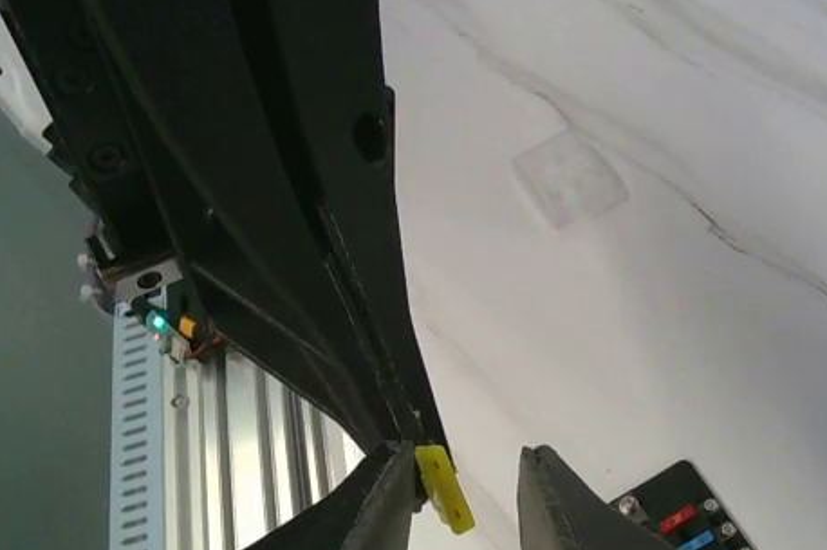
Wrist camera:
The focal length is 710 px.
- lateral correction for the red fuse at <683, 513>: right
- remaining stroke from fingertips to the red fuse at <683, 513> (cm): 9.8
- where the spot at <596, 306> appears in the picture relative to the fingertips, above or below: above
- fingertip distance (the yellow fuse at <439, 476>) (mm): 7
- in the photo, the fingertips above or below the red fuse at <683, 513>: above
